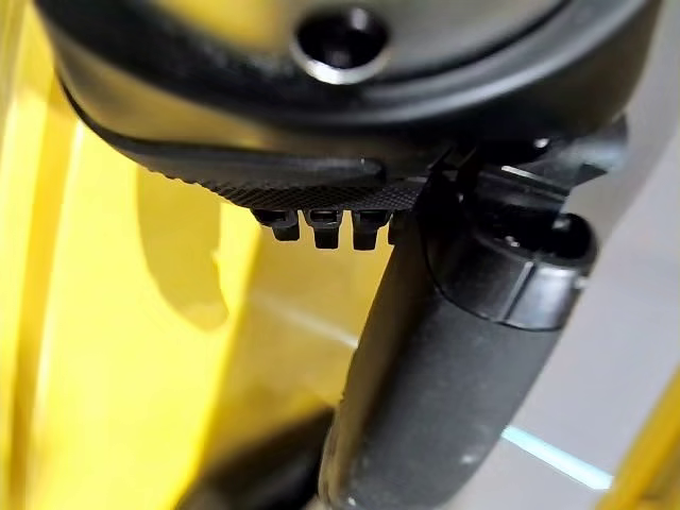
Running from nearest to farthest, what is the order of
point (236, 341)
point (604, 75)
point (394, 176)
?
point (604, 75)
point (394, 176)
point (236, 341)

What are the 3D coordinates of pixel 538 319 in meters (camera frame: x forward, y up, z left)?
(0.054, -0.008, -0.031)

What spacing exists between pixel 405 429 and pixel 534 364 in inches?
1.12

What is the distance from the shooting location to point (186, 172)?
0.065m

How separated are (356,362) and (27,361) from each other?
0.507 ft

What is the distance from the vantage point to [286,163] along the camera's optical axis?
0.060m

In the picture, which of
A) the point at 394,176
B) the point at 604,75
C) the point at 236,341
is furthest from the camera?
the point at 236,341

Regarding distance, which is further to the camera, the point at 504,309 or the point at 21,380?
the point at 21,380

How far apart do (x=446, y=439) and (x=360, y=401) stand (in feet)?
0.063

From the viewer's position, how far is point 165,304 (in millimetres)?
176

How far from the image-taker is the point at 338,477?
79 mm

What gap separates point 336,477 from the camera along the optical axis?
80 millimetres

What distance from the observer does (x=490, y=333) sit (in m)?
0.055

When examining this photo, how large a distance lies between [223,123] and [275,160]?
0.035ft

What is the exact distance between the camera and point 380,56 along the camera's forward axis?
1.78 inches

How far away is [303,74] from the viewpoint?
0.156 ft

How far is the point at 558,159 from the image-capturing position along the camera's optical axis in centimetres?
5.4

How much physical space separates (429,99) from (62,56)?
5.6cm

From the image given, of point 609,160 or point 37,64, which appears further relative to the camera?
point 37,64

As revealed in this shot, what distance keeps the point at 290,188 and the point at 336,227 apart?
5.9 centimetres

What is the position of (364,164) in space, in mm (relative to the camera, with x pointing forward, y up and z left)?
(60, 20, -2)

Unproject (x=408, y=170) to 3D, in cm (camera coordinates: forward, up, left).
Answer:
(6.2, 1.9, -1.0)

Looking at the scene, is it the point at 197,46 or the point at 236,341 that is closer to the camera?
the point at 197,46
